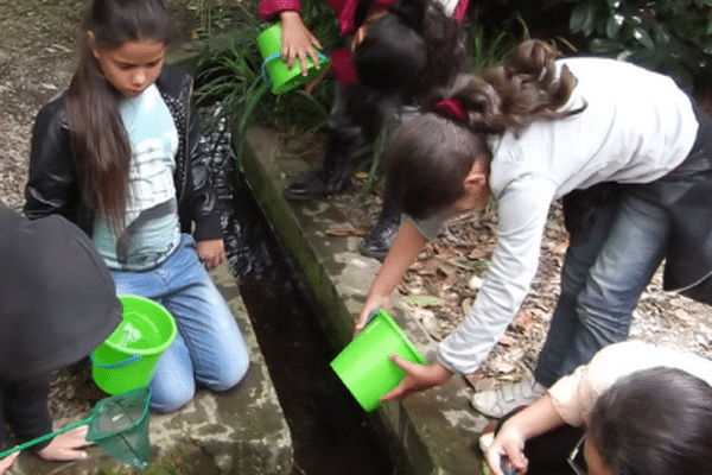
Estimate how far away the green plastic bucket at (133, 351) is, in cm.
215.8
